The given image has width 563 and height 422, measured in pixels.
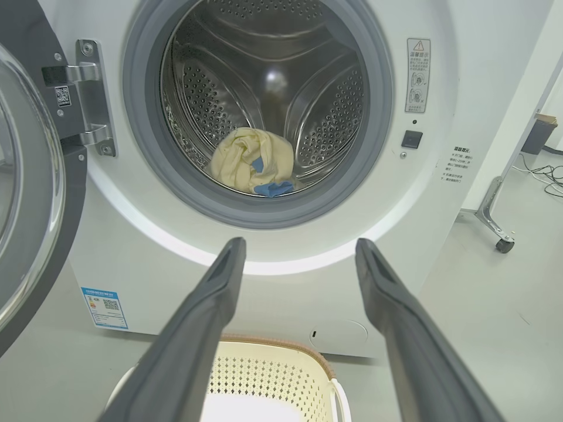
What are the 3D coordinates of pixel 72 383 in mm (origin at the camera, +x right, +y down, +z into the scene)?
(-357, 295, 494)

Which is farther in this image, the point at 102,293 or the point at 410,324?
the point at 102,293

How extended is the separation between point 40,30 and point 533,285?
1.244 metres

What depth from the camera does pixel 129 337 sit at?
0.579 metres

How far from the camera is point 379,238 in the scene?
396mm

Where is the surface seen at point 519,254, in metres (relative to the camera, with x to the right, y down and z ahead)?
(0.885, 0.164, 0.991)

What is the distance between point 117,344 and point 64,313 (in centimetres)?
15.1

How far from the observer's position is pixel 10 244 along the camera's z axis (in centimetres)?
25.8

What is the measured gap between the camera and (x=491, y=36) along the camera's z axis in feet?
0.866

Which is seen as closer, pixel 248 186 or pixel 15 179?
pixel 15 179

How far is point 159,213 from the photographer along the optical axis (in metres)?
0.424

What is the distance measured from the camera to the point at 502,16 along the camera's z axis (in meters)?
0.254

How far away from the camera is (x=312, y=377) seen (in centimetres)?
43.5

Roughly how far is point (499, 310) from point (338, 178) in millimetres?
705

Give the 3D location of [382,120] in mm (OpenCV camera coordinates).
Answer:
(120, -108, 329)

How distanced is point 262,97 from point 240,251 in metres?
0.620

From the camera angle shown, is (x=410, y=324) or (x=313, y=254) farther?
(x=313, y=254)

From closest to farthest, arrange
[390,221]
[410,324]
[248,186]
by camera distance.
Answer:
[410,324], [390,221], [248,186]

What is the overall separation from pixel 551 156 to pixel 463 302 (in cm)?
297.9

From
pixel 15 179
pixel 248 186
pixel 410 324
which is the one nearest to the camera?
pixel 410 324

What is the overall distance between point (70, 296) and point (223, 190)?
48.7cm

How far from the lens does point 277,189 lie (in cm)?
47.7

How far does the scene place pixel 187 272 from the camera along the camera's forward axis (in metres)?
0.459
